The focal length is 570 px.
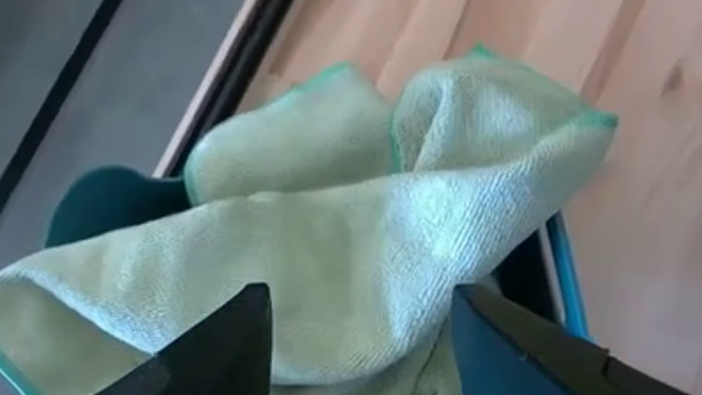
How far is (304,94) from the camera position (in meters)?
0.35

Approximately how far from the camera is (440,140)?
0.28m

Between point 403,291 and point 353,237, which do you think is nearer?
point 403,291

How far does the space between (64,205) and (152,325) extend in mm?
101

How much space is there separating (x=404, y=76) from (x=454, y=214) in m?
0.20

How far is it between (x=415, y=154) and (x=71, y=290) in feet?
0.64

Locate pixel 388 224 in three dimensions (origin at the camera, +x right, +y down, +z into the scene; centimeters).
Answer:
(1.7, 1.3, 27.5)

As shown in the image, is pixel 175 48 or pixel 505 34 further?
pixel 175 48

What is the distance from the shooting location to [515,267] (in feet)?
0.92

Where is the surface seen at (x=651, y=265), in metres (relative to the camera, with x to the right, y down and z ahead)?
(0.180, 0.041, 0.354)

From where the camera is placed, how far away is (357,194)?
303 millimetres

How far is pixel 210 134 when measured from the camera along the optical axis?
1.192ft

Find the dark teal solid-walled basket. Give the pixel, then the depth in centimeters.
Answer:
(104, 203), 33.4 centimeters

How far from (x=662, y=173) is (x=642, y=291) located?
74mm

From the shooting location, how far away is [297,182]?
0.34m

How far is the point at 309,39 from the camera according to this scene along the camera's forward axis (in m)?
0.45

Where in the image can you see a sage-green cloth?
[325,238]

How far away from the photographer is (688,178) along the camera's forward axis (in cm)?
36.0

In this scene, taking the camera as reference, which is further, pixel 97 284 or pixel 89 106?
pixel 89 106
